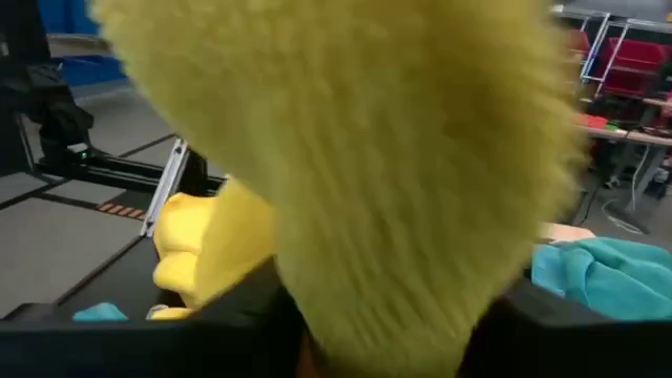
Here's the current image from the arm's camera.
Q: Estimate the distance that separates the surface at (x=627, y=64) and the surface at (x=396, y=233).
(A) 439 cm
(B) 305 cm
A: (A)
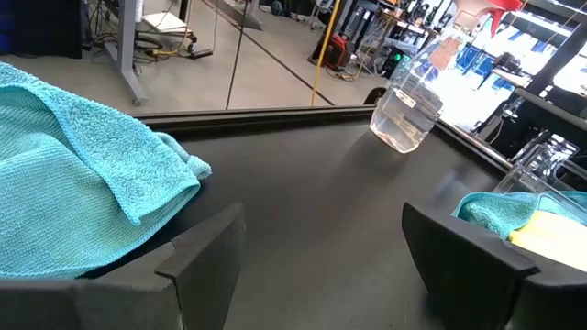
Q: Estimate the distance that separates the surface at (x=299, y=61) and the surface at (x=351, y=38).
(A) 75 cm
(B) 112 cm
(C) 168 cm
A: (A)
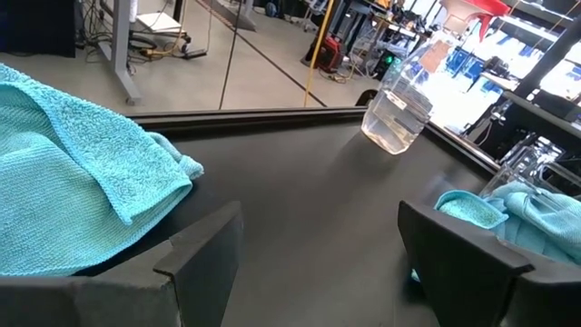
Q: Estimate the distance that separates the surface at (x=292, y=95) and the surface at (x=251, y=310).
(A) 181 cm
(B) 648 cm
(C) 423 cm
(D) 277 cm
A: (D)
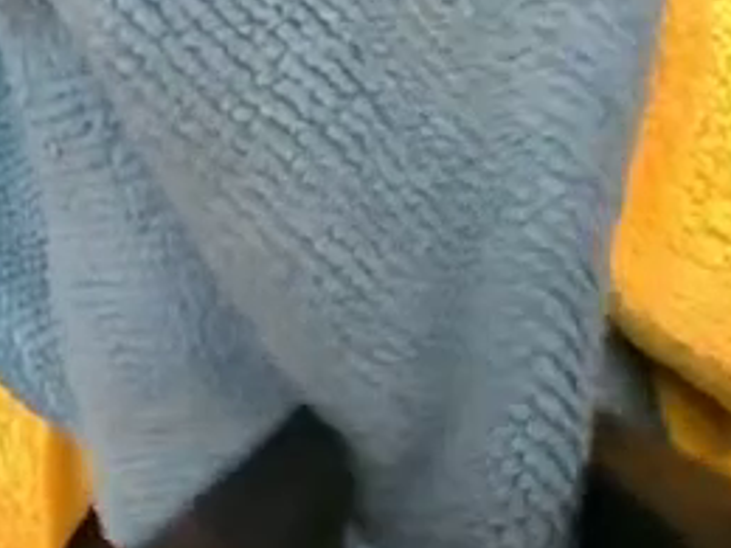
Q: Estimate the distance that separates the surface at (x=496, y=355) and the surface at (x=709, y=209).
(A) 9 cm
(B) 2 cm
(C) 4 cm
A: (C)
